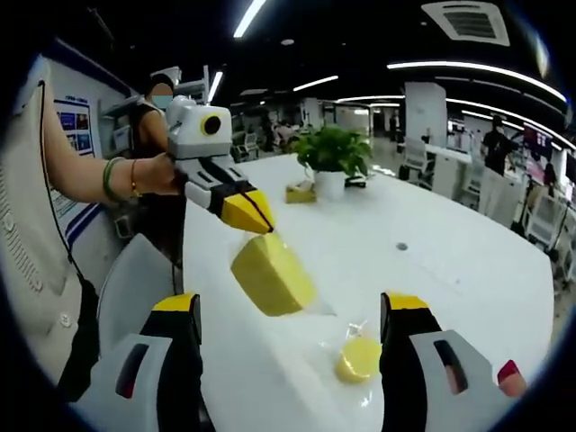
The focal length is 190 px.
(1) What's the distance to the surface at (223,109) from the camera position? Roughly is fine. Use a full sentence.
Solution: From the viewpoint of this photo, the surface at (223,109) is 0.19 metres away.
(2) Work out how far the surface at (314,98) is from the camera's viewpoint. Roughly is fine. Use a full sentence.
Solution: The surface at (314,98) lies at roughly 4.72 metres from the camera.
(3) Determine whether the surface at (202,157) is positioned farther from the camera than the surface at (428,236).
Solution: no
(4) Measure the straight-line distance from the surface at (249,309) to the surface at (223,109). Roughly is fine. Use a full sentence.
Solution: The direct distance between the surface at (249,309) and the surface at (223,109) works out to 0.37 metres.
